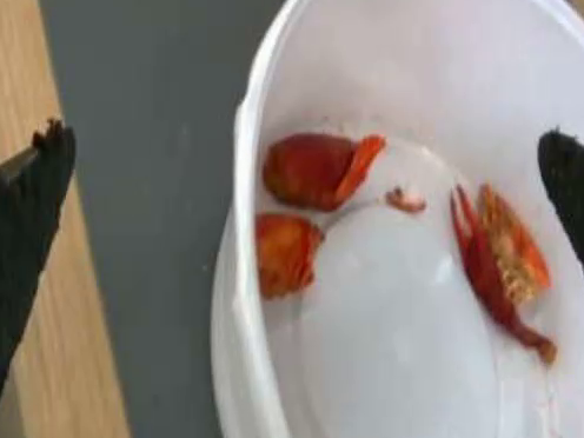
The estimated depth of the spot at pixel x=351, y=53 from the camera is 0.273 m.
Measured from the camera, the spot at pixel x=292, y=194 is 0.273 m away.
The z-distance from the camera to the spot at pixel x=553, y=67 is 0.279 m.
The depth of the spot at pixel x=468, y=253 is 0.316 m.
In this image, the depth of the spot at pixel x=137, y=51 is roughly 0.273 m.
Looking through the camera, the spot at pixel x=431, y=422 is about 0.281 m away.
